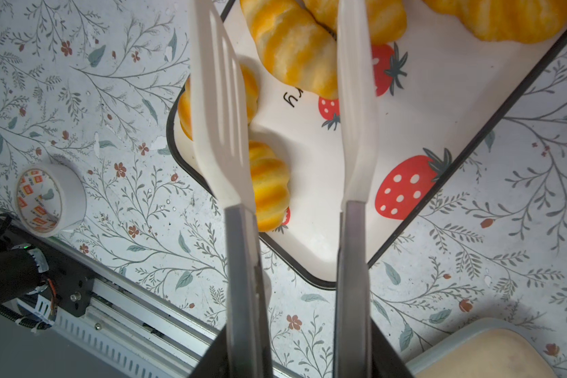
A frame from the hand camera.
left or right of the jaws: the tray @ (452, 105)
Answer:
right
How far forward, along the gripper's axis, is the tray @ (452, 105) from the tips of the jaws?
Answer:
around 0.159 meters
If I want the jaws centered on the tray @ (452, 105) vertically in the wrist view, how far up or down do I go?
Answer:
up by 0.061 meters
